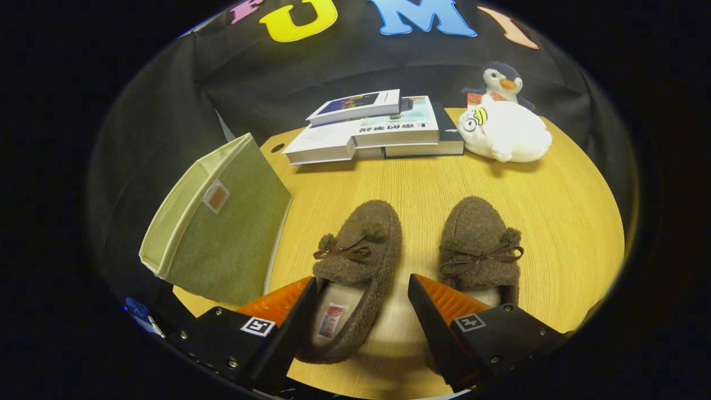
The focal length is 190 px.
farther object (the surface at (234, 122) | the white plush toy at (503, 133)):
the surface at (234, 122)
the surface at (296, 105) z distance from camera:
69.5 cm
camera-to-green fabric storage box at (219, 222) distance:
19.7 cm
